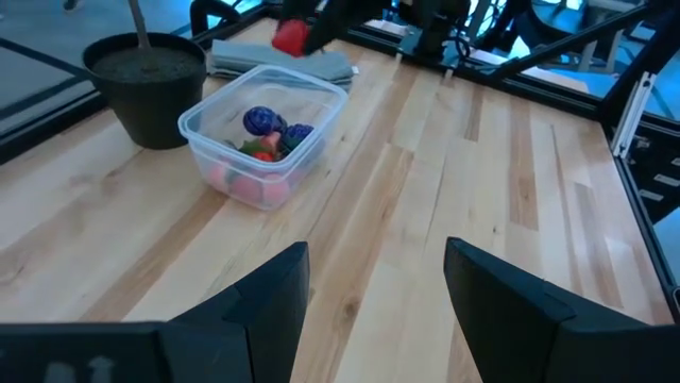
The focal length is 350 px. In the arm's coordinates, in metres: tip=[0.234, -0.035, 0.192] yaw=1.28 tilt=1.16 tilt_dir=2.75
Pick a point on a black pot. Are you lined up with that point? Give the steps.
Black pot: pixel (147, 104)
Spot straight below the gripper: below the picture
Gap right in the picture ≈ -0.191 m
Gap up in the picture ≈ 0.256 m
Picture right, in the arm's axes = (cos(yaw), sin(yaw)) = (cos(1.28), sin(1.28)) = (0.287, 0.958)
Picture up, in the arm's axes = (-sin(yaw), cos(yaw)) = (-0.958, 0.287)
Move = gap right × picture right + gap up × picture up = -0.191 × (0.287, 0.958) + 0.256 × (-0.958, 0.287) = (-0.300, -0.110) m
Target = tip + move = (0.234, -0.035) + (-0.300, -0.110) = (-0.066, -0.145) m
Distance to move = √((-0.300)² + (-0.110)²) = 0.320 m
Lined up (within 0.02 m)? 0.320 ≥ 0.02, so no
